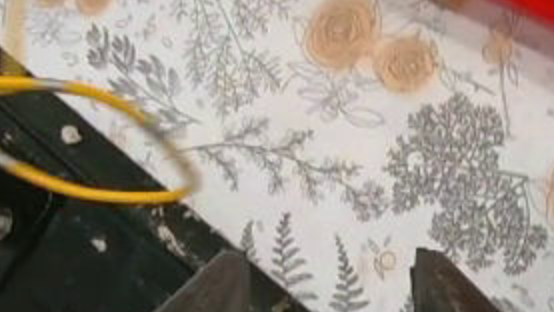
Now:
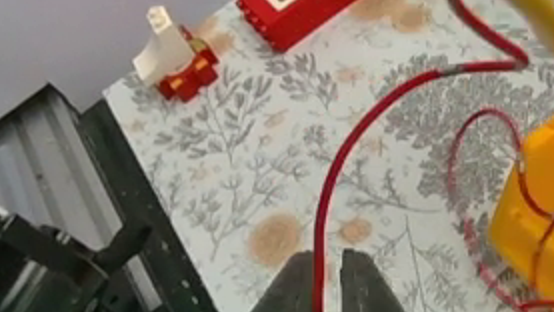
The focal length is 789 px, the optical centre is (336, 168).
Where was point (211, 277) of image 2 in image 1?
[6, 39]
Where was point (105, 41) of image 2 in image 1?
out of view
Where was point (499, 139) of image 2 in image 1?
out of view
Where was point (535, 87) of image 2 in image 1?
out of view
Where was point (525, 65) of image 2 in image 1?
out of view
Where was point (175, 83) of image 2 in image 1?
out of view
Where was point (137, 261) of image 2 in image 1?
out of view
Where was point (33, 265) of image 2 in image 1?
out of view
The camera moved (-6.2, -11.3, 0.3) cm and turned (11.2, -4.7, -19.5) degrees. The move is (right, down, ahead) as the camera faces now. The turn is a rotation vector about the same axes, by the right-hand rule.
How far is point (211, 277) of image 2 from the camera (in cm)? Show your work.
Match in image 1: (6, 39)
Lens distortion: small
Corrected for the turn = (6, 39) rotated by (-11.2, 4.7, 19.5) degrees = (119, 106)
Parallax in y = 106 - 277 = -171 px
Pixels from centre = 106 - 168 = -62 px
Depth = (focal length * move down - pixels from centre * move ahead) / parallax = (789 * (-11.3) - (-62) * 0.3) / (-171) = (-8915.7 - (-18.6)) / (-171) = -8897.1 / (-171) = 52.0 cm
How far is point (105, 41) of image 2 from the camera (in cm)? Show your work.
Match in image 1: out of view, so can't triangulate
Depth ~ 71.8 cm
